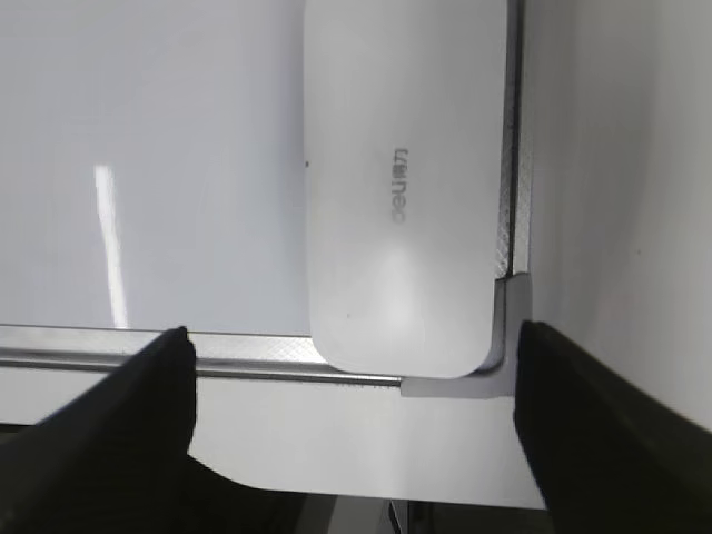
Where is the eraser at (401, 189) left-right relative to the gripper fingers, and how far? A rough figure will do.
17 millimeters right
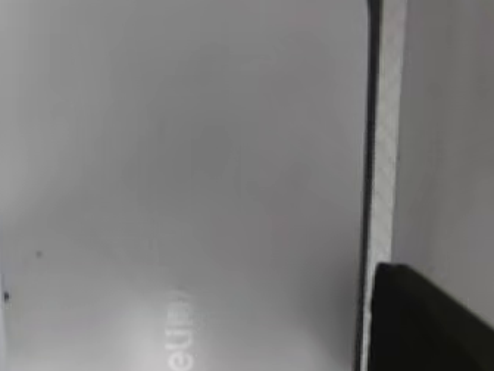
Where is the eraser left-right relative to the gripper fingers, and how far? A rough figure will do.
3 millimeters right
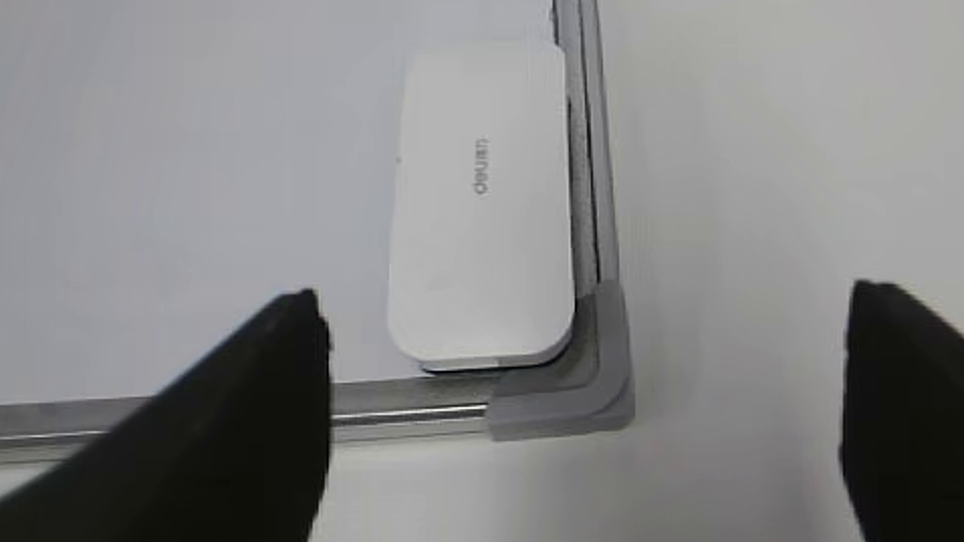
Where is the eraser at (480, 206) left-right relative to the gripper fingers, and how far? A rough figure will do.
31 millimeters left
